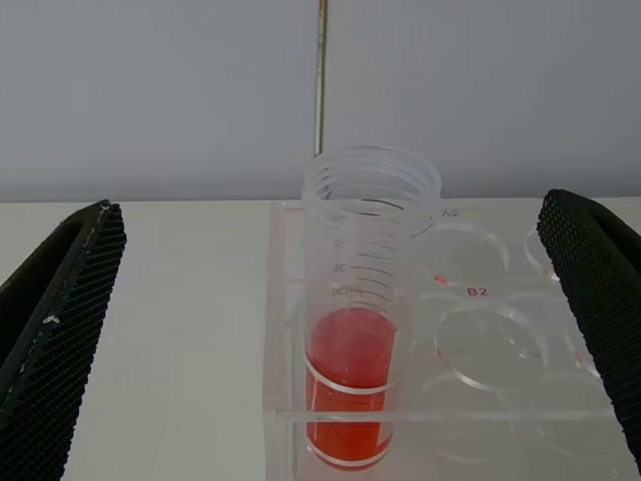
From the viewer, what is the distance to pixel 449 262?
27.7 centimetres

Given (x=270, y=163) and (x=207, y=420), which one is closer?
(x=207, y=420)

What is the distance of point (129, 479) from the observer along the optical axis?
0.640 feet

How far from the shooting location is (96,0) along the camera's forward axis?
0.824 ft

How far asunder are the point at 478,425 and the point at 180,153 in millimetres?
199

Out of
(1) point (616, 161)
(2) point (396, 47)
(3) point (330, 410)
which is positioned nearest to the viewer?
(3) point (330, 410)

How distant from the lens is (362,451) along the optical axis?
0.555 feet

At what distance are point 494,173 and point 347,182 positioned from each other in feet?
0.273

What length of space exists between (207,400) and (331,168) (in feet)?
0.475

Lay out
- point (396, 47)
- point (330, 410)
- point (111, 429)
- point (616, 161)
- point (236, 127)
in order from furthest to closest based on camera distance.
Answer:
point (616, 161) > point (236, 127) > point (396, 47) > point (111, 429) > point (330, 410)

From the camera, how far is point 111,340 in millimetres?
240

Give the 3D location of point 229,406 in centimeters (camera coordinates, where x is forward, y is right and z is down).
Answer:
(21.9, -3.5, 6.4)

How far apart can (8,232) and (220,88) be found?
13.4cm

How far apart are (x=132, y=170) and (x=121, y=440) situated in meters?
0.156

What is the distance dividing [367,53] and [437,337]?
0.451 ft

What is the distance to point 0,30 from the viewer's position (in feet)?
0.839

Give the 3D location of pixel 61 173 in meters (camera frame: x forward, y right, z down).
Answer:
(0.308, -0.144, -0.037)

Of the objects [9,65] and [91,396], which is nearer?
[91,396]

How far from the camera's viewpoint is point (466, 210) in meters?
0.307

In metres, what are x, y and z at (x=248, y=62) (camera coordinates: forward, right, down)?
(0.276, -0.035, -0.086)

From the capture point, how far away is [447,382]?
22.5 cm

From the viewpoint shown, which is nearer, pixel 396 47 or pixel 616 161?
pixel 396 47

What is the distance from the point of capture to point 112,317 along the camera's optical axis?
0.249 m
